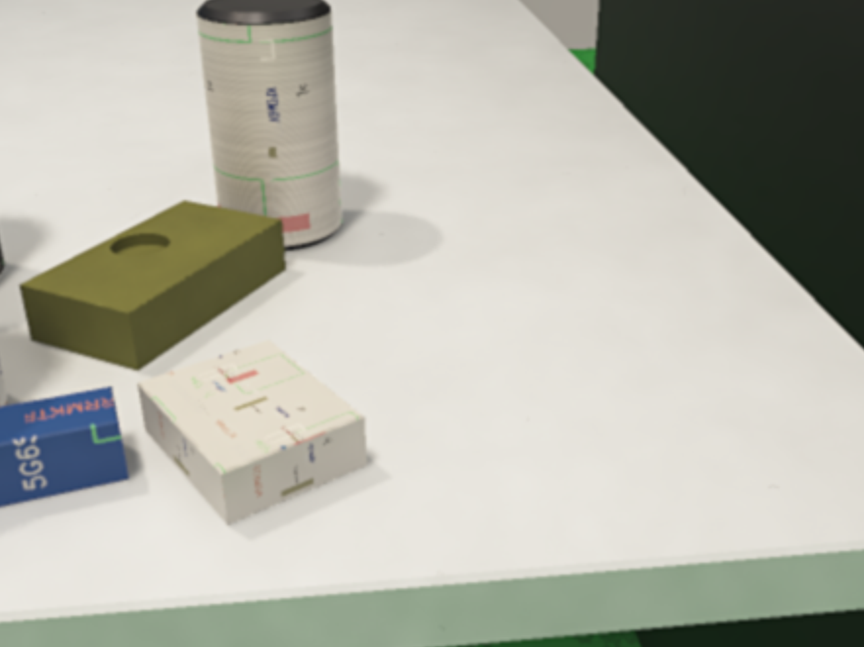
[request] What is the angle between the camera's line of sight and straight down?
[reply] 62 deg
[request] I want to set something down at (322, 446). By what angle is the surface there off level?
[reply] 89 deg
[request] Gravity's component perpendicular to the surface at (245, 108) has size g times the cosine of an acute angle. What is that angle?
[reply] 90 deg
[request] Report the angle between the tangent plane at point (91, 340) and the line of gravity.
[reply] 0 deg
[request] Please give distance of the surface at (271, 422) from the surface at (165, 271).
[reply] 126 millimetres
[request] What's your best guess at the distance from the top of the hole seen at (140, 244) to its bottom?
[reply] 6 millimetres
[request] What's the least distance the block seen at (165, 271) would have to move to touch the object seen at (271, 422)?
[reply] 44 millimetres
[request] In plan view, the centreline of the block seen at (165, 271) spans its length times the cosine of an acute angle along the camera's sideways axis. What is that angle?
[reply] 64 deg
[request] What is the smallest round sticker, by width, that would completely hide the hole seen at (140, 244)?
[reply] 27 millimetres
